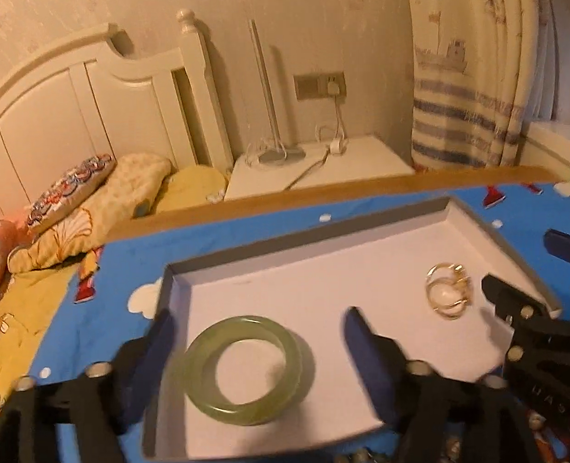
[request] So which is further, the wall socket near (320, 85) or the surface at (84, 315)?
[reply] wall socket near (320, 85)
[request] Estimate how far from the lens the surface at (331, 369) is. Use cm.
[reply] 16.9
[request] Which is closer to where the photo was taken from, the surface at (207, 180) or the surface at (104, 366)?
[reply] surface at (104, 366)
[request] Estimate how far from the lens the surface at (137, 417) is. Use cm.
[reply] 6.6
[request] Is the surface at (38, 179) less than 37 cm out from the lens? Answer yes or no.
[reply] No.
[request] Determine the distance from the surface at (38, 179) to the wall socket near (320, 85). Use cm.
[reply] 128.1
[request] I'd like the distance from the camera to the surface at (366, 64). Use cm.
[reply] 84.2
